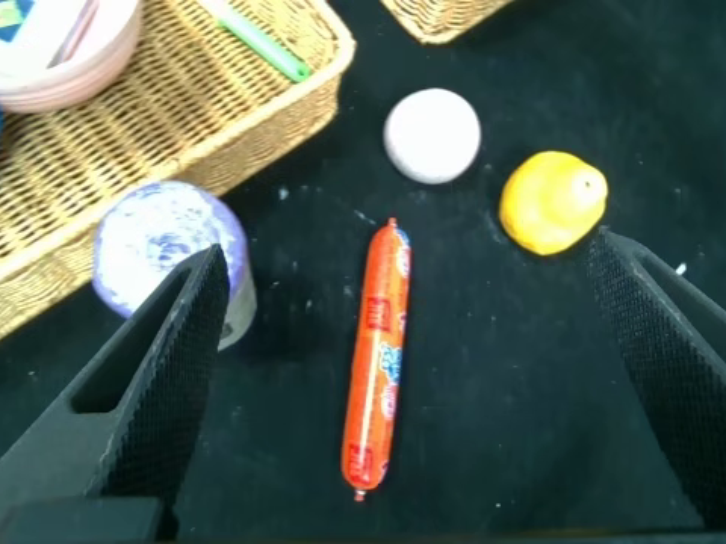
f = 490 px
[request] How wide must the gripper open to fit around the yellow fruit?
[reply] 2.8 inches
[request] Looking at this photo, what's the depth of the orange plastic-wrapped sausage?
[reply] 11.7 inches
